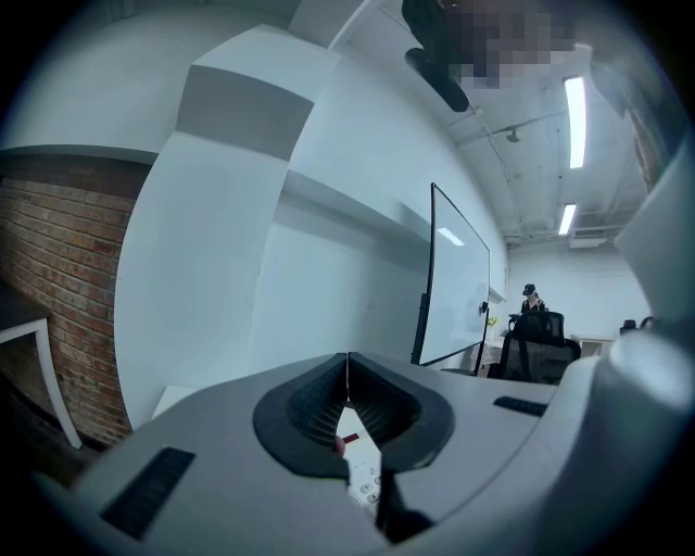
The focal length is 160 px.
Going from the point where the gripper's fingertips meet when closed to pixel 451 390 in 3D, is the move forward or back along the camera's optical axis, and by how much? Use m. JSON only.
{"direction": "back", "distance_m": 0.055}

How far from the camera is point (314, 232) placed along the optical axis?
0.693m

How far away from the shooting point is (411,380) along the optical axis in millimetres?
67

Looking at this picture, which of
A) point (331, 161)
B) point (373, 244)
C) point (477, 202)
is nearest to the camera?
point (331, 161)

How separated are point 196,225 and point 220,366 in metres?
0.386

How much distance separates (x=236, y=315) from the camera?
38.4 centimetres

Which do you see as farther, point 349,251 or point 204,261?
point 349,251

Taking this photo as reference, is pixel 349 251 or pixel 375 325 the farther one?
pixel 375 325

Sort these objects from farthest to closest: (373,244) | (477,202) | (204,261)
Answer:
(477,202), (373,244), (204,261)

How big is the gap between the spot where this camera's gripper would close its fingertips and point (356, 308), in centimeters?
71.3

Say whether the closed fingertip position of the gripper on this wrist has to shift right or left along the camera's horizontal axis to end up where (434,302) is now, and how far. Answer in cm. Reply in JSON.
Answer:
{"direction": "right", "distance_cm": 41.0}

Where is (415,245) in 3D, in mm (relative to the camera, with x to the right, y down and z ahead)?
(456, -185, 1021)

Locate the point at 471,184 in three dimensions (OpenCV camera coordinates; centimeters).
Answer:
(169.6, -121.5, 172.5)

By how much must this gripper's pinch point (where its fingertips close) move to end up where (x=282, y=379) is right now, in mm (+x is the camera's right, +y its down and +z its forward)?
(-38, -2, -41)

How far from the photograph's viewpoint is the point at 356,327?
812 mm

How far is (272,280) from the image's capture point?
1.979ft

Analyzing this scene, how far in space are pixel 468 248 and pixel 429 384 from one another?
4.168 feet

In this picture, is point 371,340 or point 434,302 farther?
point 371,340

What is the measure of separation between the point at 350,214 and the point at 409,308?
0.716 m

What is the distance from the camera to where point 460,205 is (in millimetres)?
1367

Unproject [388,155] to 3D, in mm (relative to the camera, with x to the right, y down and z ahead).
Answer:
(235, -658, 781)

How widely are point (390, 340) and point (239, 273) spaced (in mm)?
884

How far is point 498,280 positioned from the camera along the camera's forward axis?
2.501m

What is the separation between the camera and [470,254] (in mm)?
1018

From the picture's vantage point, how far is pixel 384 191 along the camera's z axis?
74.1cm

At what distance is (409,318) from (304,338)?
714mm

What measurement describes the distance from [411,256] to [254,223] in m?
0.930
